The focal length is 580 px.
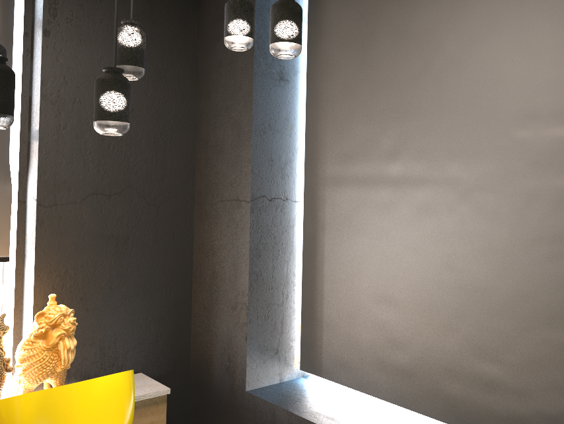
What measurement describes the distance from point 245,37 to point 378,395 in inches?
895

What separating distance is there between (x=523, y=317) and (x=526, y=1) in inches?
59.8

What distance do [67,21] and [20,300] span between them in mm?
1783

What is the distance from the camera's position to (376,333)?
3516 millimetres

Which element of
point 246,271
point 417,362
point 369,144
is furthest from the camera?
point 246,271

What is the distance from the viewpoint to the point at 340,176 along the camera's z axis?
3734 millimetres

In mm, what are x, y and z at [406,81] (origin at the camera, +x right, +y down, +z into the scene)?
(718, -750, 3321)

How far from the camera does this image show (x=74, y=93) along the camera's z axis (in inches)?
145

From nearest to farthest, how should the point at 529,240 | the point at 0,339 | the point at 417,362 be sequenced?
1. the point at 529,240
2. the point at 0,339
3. the point at 417,362

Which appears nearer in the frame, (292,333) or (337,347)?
(337,347)

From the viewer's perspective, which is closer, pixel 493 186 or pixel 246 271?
pixel 493 186

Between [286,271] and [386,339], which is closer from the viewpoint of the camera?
[386,339]

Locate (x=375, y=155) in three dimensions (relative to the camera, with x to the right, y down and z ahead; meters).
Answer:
(0.56, -0.34, 3.51)

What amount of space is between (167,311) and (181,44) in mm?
1905

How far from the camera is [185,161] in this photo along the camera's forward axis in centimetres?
422

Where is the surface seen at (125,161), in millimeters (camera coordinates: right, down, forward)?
(-1052, -338, 3925)

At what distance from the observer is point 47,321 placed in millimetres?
3177

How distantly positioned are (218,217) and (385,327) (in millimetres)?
1355

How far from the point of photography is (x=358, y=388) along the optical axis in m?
3.63

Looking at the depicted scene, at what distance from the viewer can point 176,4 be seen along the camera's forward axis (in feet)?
13.5

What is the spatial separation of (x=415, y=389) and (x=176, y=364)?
1776mm

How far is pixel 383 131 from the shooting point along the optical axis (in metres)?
3.46

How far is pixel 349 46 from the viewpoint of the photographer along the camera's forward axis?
3.66m
